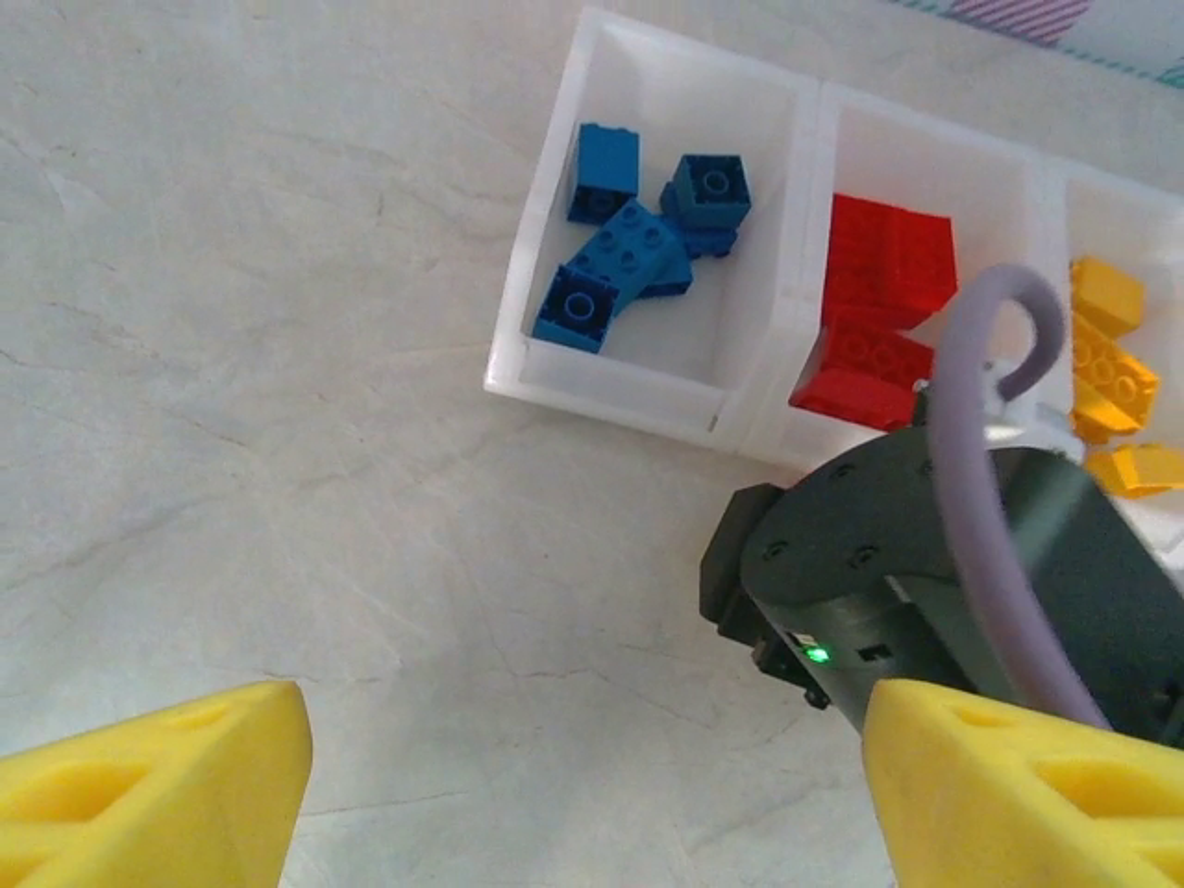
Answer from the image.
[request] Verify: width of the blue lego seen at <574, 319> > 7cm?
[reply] No.
